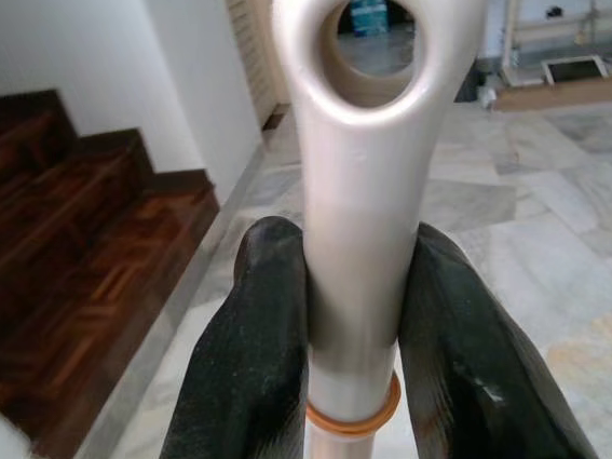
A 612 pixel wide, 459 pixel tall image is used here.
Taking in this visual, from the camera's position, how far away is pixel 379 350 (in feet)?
0.298

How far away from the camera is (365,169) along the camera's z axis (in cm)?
6.4

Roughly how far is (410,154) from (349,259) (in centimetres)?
2.1

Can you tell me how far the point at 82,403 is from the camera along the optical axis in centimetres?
86.3

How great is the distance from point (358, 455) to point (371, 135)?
9.4 centimetres

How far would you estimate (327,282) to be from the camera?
0.080 metres

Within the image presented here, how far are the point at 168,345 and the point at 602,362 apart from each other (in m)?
0.979

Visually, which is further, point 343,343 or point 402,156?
point 343,343

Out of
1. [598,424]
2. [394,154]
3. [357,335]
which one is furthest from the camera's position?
[598,424]

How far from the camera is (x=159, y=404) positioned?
99.4cm

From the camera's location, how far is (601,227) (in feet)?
3.830

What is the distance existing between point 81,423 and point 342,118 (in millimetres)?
990

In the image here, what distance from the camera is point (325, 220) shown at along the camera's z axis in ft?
0.237

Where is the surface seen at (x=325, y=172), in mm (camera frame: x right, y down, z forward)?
(3, -9, 67)

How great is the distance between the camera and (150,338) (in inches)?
42.34

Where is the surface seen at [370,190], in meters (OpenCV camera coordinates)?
(0.010, -0.006, 0.066)

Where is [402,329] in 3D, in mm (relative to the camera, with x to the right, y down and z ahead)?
(19, 20, 87)

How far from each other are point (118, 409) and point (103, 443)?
6.7 cm

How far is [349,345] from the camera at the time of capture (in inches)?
3.46

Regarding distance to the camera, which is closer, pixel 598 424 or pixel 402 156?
pixel 402 156

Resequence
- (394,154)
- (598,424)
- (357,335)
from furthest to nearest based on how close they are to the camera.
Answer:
(598,424) > (357,335) > (394,154)
